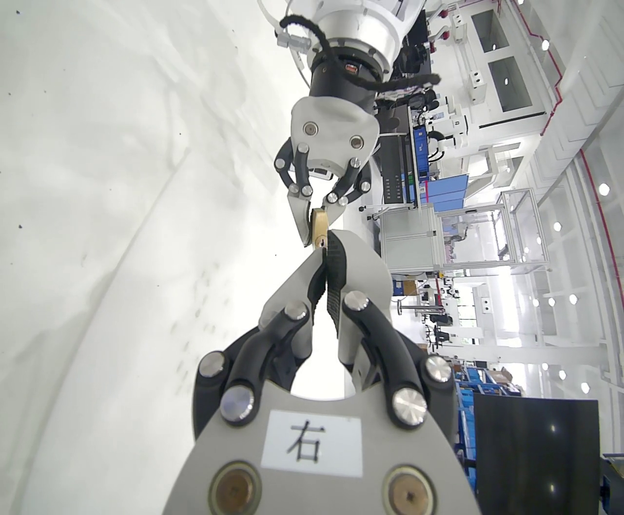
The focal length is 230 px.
Measured from the camera, the point at (x=510, y=38) is 4460 mm away.
The picture puts the brass lock seen at (x=318, y=227) at a depth of 207 mm.
From where the picture was taken, the white table seen at (x=96, y=194) is about 158 mm away.
The distance between the lens and the point at (x=548, y=400) is 1408 mm.
The z-distance from the camera to the point at (x=512, y=53) is 4546 mm.
The point at (x=548, y=400) and the white table seen at (x=96, y=194) are 2405 mm apart.
Along the camera's viewing axis, the point at (x=384, y=38) is 198 mm out.
The point at (x=536, y=330) has a depth from the camera of 5151 mm.
